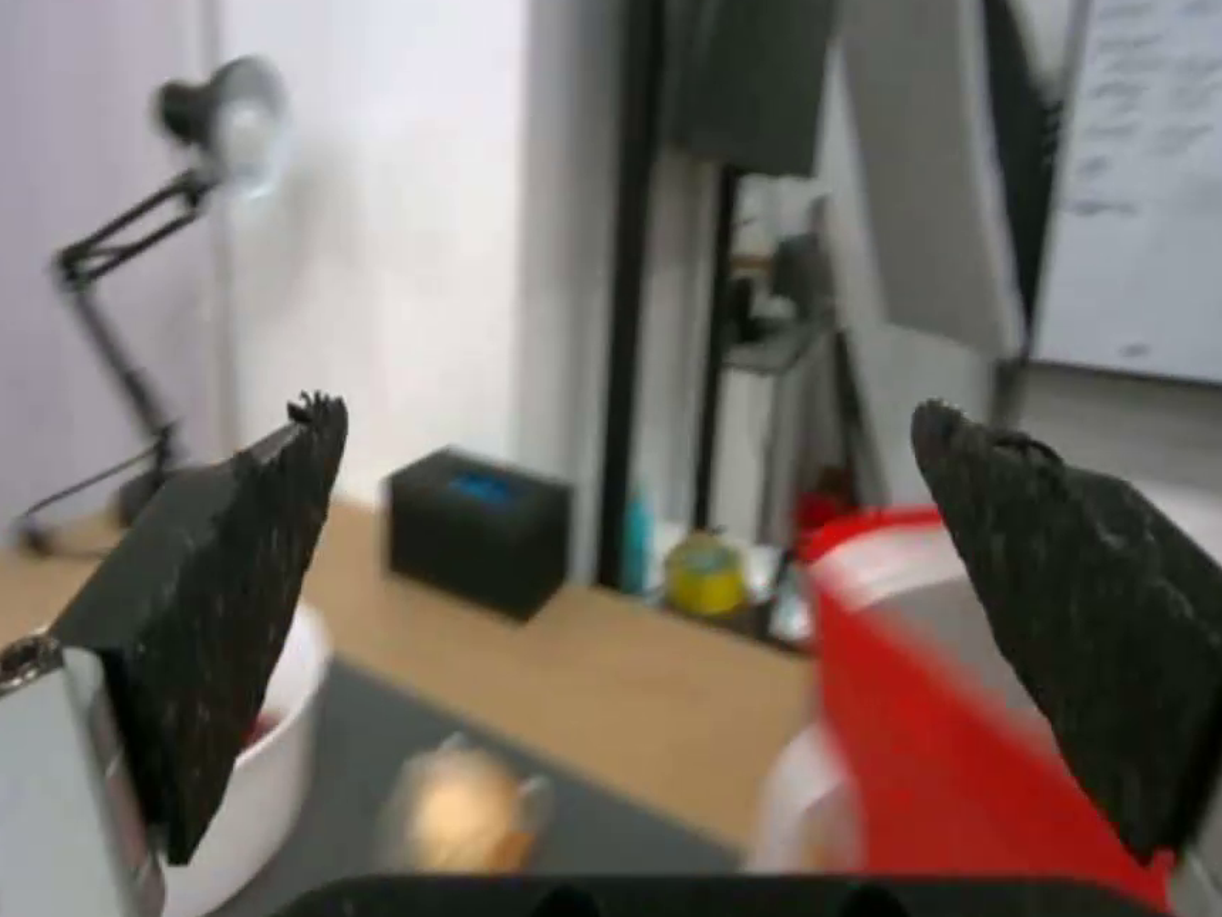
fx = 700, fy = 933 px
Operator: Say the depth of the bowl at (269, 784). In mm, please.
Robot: 457 millimeters
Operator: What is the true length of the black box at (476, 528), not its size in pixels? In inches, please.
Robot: 8.5 inches
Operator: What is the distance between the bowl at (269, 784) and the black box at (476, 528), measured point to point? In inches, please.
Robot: 13.6 inches
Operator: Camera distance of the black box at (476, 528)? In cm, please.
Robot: 77.7 centimeters
